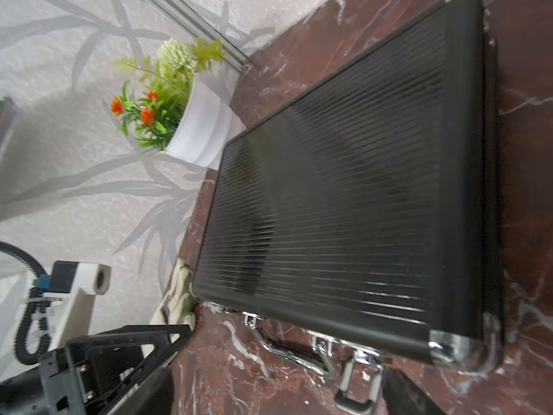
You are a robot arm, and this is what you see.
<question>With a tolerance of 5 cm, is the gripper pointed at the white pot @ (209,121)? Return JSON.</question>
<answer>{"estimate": false}</answer>
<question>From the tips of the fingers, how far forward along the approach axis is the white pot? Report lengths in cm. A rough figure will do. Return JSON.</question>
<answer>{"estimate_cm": 38}</answer>
